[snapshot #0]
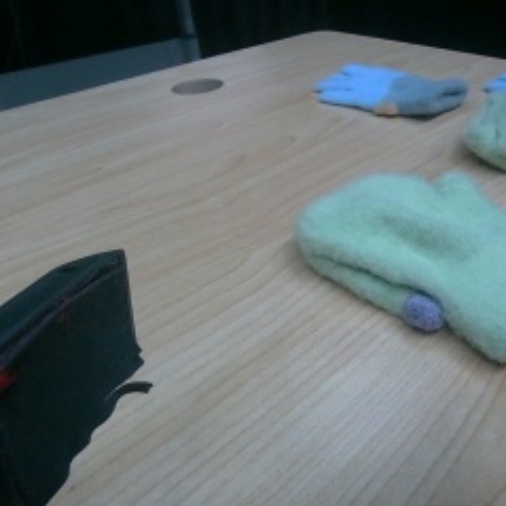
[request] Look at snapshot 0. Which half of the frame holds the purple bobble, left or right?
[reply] Right
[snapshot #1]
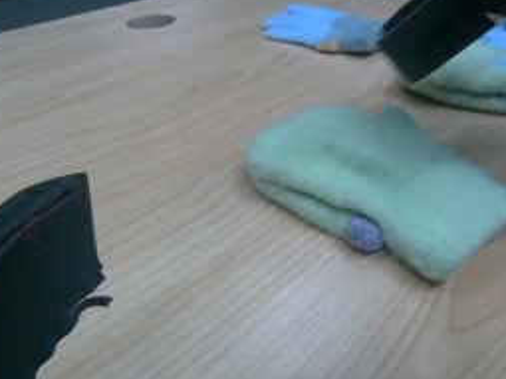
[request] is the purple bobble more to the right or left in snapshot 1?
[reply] Right
